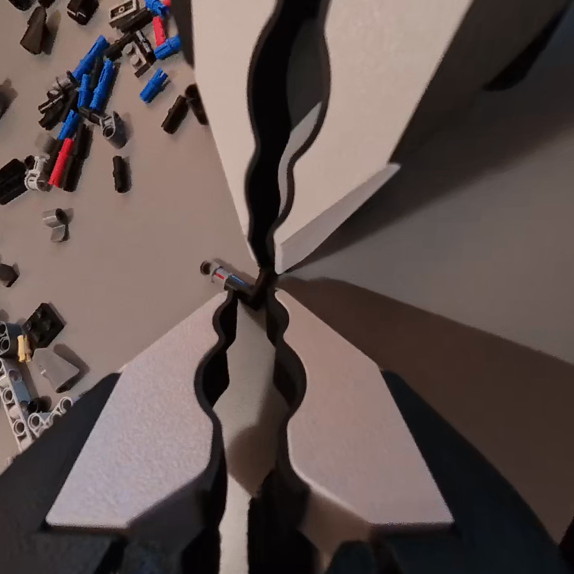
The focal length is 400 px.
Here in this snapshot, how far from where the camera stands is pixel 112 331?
0.553ft

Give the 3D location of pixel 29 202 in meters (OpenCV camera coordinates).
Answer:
(-0.130, -0.040, 0.199)

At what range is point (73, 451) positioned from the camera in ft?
0.22

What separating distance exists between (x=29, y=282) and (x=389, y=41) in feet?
0.60

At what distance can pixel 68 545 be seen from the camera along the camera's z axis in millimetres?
53

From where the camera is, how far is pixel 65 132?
19.6cm

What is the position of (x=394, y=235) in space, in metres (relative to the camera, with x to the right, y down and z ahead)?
(0.038, -0.016, 0.149)

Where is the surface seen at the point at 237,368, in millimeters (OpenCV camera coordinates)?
(-19, 33, 151)

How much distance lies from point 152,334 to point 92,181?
0.08 m

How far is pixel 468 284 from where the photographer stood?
0.14 metres

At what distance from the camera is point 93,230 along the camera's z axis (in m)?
0.18

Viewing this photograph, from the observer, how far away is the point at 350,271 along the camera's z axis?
150 mm

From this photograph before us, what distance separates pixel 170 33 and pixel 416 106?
0.16 meters

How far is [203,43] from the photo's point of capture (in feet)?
0.35

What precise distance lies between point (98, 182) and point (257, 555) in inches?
6.89

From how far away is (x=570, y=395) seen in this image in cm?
12.4

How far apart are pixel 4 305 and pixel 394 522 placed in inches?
8.00
